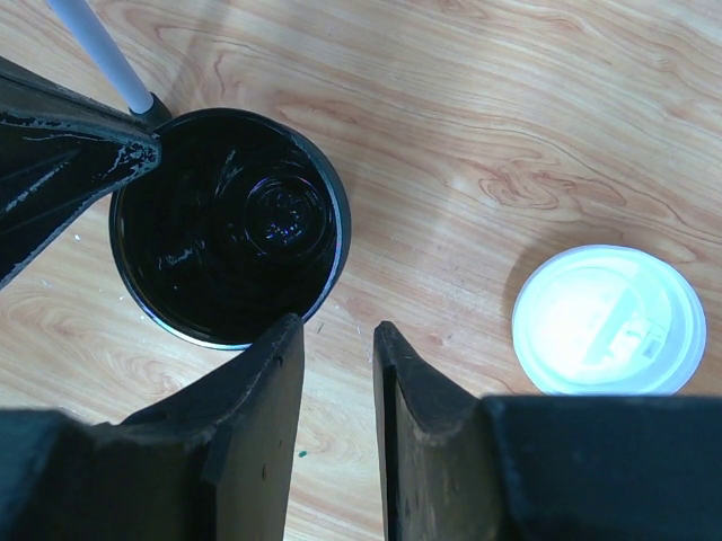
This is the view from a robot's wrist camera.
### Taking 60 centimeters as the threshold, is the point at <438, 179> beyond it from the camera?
no

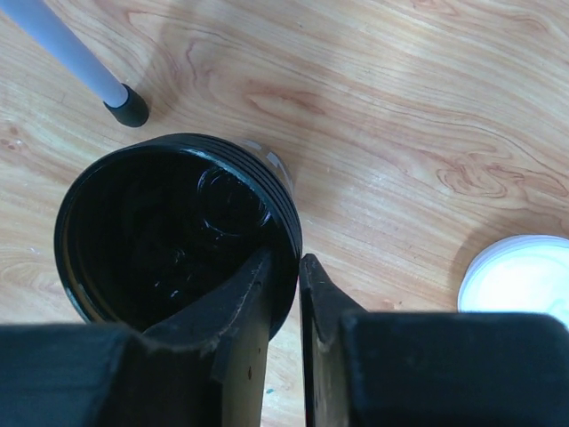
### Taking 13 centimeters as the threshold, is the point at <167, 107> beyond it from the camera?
yes

